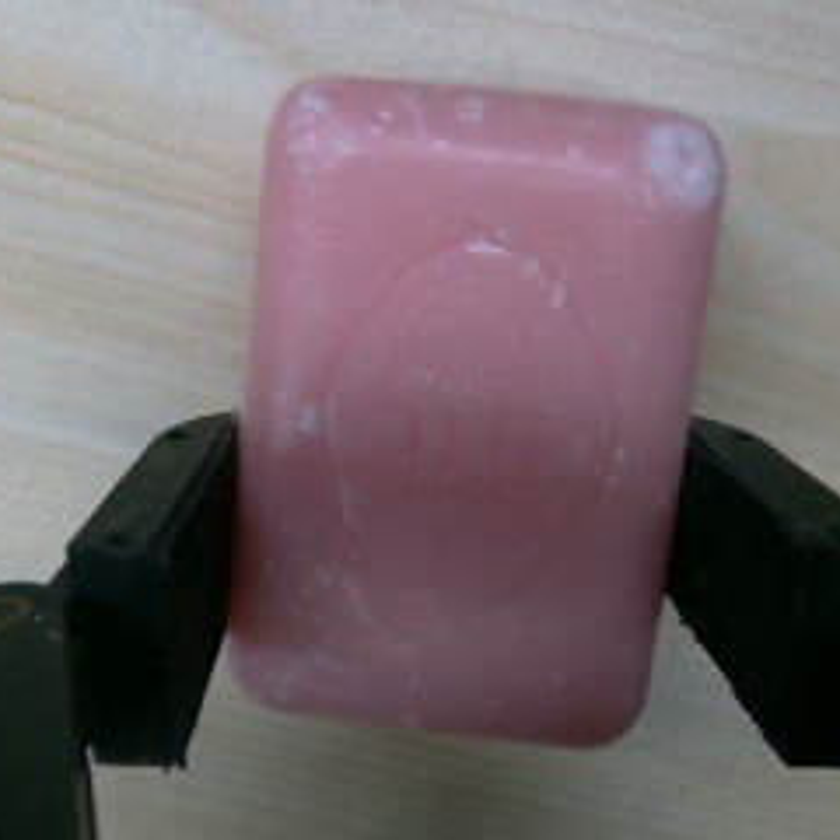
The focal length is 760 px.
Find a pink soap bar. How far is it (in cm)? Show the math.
Location: (491, 218)
Edge pixels: (433, 726), (503, 96)
Span in the image = sqrt((503 - 433)^2 + (726 - 96)^2) = 634 px
Real span: about 6.8 cm
Depth = focal length * real span / span in the image = 760 * 6.8 / 634 = 8.2 cm
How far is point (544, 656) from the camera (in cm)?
8.3
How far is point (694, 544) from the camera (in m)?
0.08
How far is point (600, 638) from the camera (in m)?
0.08
